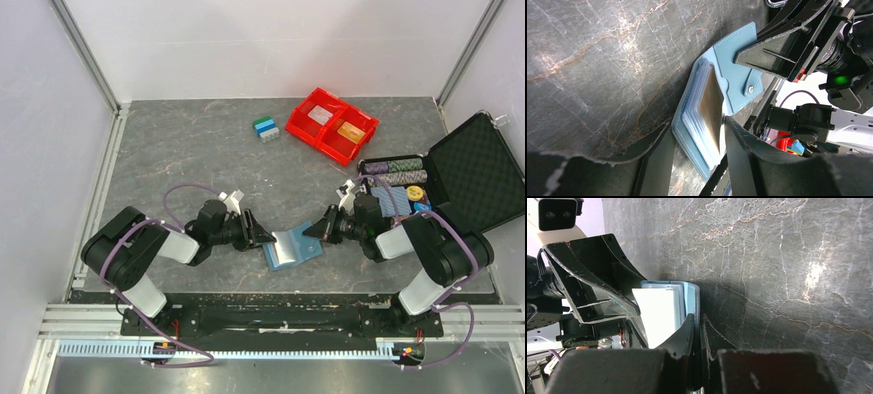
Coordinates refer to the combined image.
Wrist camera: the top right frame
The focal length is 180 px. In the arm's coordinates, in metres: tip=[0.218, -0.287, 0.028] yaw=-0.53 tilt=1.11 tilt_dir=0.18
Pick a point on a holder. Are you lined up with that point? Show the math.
Holder: pixel (731, 81)
Where the gripper would land if it went straight down: (700, 120)
Offset right in the image: about 0.080 m
Offset up in the image: about 0.020 m
Image right, in the arm's axes = (cos(yaw), sin(yaw)) = (cos(-0.53), sin(-0.53)) = (0.863, -0.506)
Image up, in the arm's axes = (-sin(yaw), cos(yaw)) = (0.506, 0.863)
Move = offset right * image right + offset up * image up = 0.080 * (0.863, -0.506) + 0.020 * (0.506, 0.863) = (0.079, -0.023) m
New position = tip + move = (0.218, -0.287) + (0.079, -0.023) = (0.297, -0.310) m
Distance to move = sqrt(0.079^2 + (-0.023)^2) = 0.082 m
Lined up (within 0.02 m)? 0.082 >= 0.02, so no
